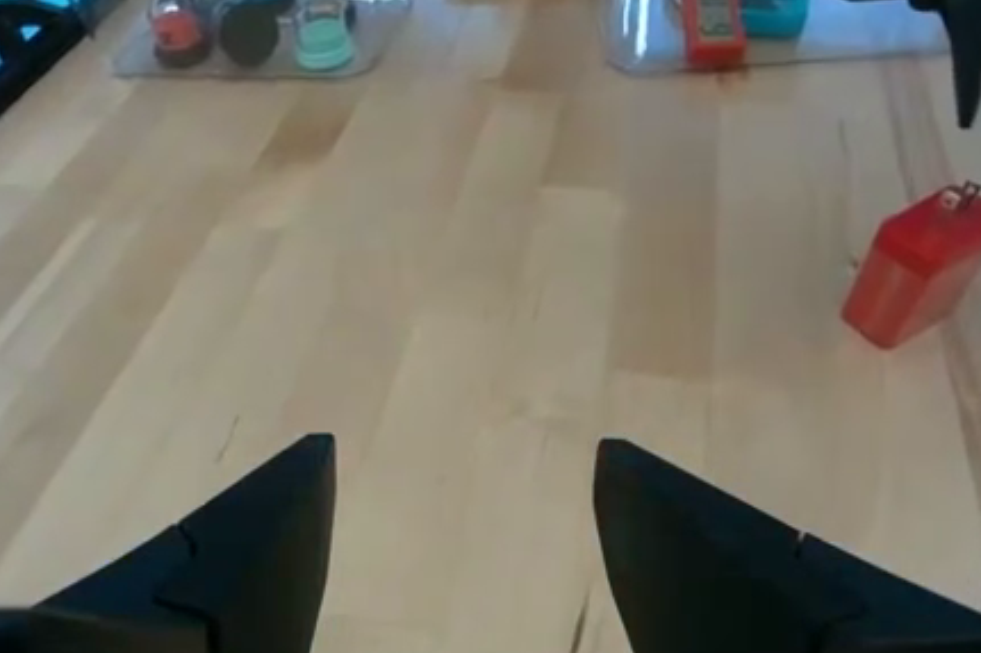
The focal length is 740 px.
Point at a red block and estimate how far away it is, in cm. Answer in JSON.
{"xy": [936, 240], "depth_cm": 29.0}
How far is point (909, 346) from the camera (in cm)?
32.3
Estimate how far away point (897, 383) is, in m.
0.312
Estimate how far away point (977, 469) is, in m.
0.283
